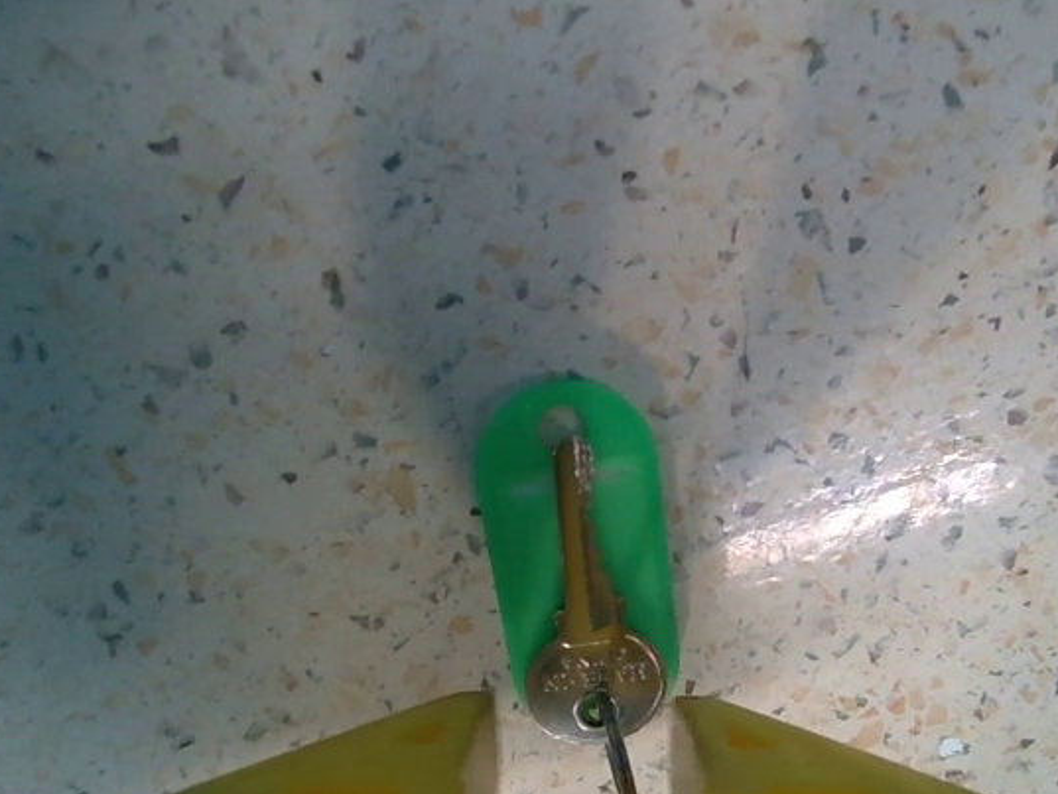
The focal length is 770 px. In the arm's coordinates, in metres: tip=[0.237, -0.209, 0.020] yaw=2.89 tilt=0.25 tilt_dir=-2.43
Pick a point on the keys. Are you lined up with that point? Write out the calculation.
Keys: pixel (584, 662)
Spot straight below the gripper: (577, 710)
Offset right in the image ≈ 0.000 m
Offset up in the image ≈ 0.006 m
Image right, in the arm's axes = (cos(yaw), sin(yaw)) = (cos(2.89), sin(2.89)) = (-0.969, 0.249)
Image up, in the arm's axes = (-sin(yaw), cos(yaw)) = (-0.249, -0.969)
Move = offset right × image right + offset up × image up = 0.000 × (-0.969, 0.249) + 0.006 × (-0.249, -0.969) = (-0.001, -0.006) m
New position = tip + move = (0.237, -0.209) + (-0.001, -0.006) = (0.236, -0.215) m
Length of the move = √((-0.001)² + (-0.006)²) = 0.006 m
Lined up (within 0.02 m)? 0.006 < 0.02, so yes
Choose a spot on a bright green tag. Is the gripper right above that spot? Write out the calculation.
Bright green tag: pixel (639, 544)
Spot straight below the gripper: (577, 710)
Offset right in the image ≈ 0.008 m
Offset up in the image ≈ 0.022 m
Image right, in the arm's axes = (cos(yaw), sin(yaw)) = (cos(2.89), sin(2.89)) = (-0.969, 0.249)
Image up, in the arm's axes = (-sin(yaw), cos(yaw)) = (-0.249, -0.969)
Move = offset right × image right + offset up × image up = 0.008 × (-0.969, 0.249) + 0.022 × (-0.249, -0.969) = (-0.013, -0.019) m
New position = tip + move = (0.237, -0.209) + (-0.013, -0.019) = (0.224, -0.228) m
Length of the move = √((-0.013)² + (-0.019)²) = 0.023 m
Lined up (within 0.02 m)? 0.023 ≥ 0.02, so no
